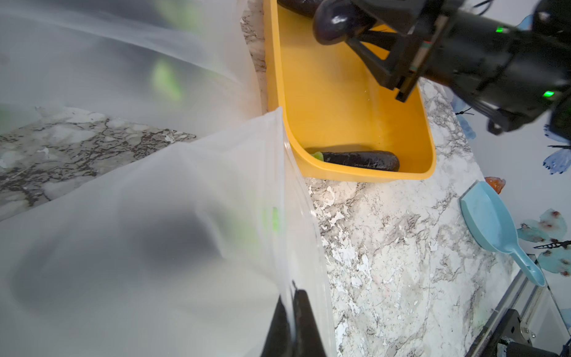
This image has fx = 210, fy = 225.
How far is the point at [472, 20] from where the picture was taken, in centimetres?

I'd say 16.8 cm.

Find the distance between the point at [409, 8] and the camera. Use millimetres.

Looks like 167 mm.

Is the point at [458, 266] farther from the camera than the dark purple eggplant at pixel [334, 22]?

Yes.

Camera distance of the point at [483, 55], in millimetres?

166 mm from the camera.

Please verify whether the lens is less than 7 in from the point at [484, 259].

No.

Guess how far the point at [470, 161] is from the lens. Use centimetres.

Its depth is about 49.5 cm.

